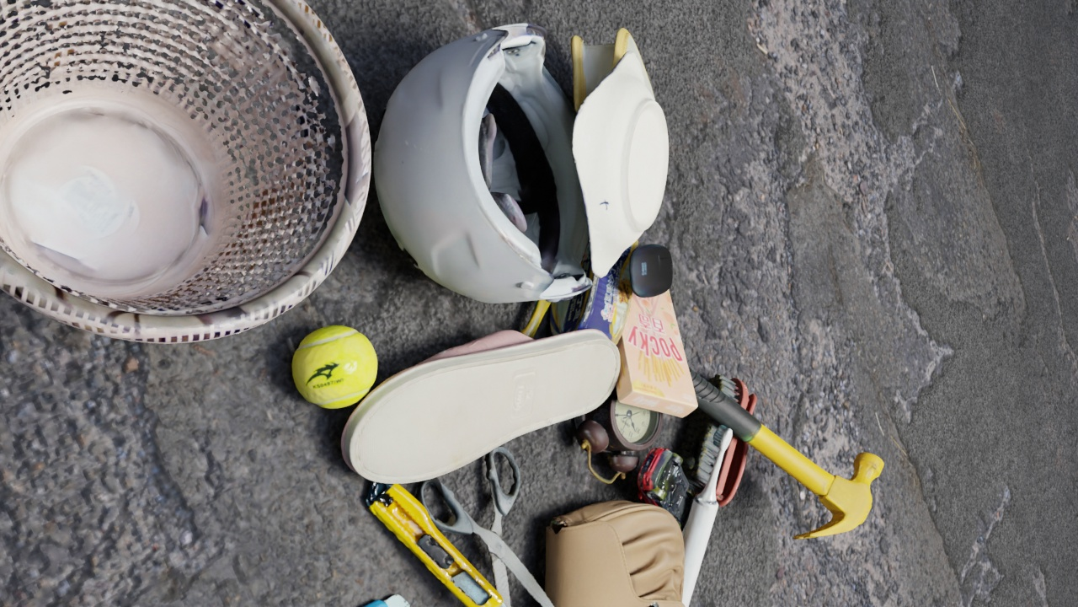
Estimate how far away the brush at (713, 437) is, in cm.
87.4
